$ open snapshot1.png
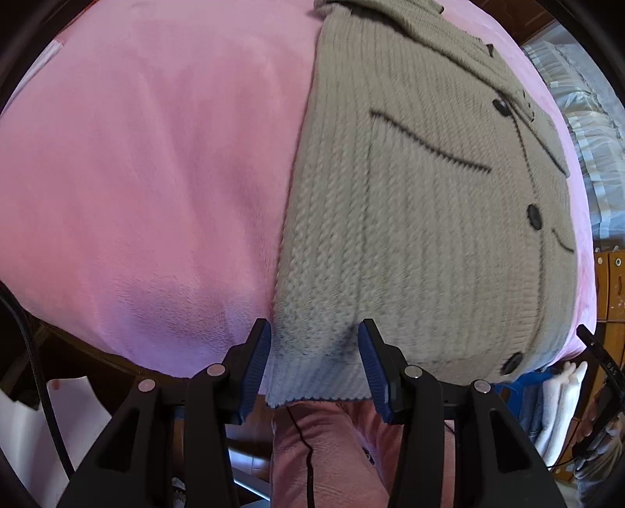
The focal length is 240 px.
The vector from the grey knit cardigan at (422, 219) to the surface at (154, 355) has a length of 18.2 cm.
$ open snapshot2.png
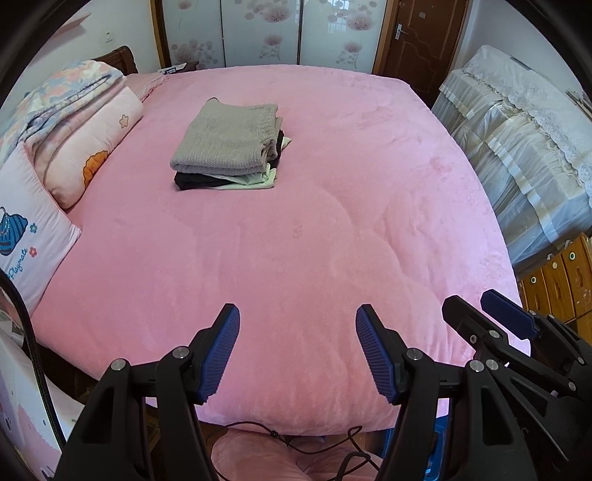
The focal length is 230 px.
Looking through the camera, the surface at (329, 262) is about 42.4 cm away.
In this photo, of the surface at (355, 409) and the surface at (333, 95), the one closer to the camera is the surface at (355, 409).
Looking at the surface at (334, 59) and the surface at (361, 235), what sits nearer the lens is the surface at (361, 235).
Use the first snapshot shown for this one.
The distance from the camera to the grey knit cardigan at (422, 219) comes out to 13.5 cm.
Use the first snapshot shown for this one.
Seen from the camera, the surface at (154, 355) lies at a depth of 11.4 cm.
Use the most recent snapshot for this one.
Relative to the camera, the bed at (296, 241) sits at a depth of 44.1 cm.
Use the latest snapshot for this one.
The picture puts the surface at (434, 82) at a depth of 167.3 cm.
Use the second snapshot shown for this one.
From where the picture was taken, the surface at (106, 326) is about 32.7 cm away.
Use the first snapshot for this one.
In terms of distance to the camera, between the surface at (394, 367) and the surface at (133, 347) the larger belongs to the surface at (133, 347).
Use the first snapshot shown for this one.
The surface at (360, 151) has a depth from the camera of 13.0 cm.
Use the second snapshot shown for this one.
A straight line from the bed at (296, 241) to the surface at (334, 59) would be 189.1 cm long.
